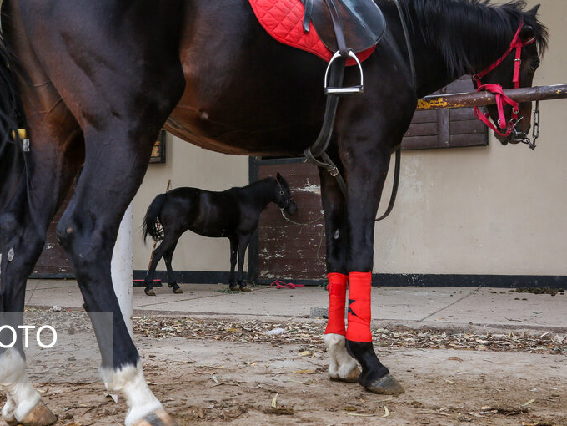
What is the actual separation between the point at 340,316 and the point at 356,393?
44cm

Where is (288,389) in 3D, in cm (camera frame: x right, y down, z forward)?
(2, 79, 278)

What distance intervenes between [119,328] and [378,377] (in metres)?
1.23

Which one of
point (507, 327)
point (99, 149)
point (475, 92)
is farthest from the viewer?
point (507, 327)

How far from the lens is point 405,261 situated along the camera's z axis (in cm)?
749

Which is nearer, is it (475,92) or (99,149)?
(99,149)

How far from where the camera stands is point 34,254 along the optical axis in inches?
92.3

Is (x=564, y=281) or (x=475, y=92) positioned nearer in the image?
(x=475, y=92)

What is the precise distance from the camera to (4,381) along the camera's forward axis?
2.17m

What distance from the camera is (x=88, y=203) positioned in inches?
83.3

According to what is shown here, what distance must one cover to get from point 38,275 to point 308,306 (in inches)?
201

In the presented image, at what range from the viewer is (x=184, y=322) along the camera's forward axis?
493cm

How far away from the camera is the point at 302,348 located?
3.88 meters

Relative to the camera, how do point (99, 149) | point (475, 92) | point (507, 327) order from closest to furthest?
point (99, 149), point (475, 92), point (507, 327)

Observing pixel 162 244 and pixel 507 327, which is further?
pixel 162 244

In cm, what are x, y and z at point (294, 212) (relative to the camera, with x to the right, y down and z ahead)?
(13, -1, 754)

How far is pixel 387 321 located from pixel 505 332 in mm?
818

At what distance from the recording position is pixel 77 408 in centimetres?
239

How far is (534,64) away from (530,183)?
3924 mm

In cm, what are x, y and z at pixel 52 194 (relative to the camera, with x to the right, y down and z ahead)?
(-93, -8, 242)

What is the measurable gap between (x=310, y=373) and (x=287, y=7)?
1.78 m

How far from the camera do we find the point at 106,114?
2.13 meters

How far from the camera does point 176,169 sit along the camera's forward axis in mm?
8459
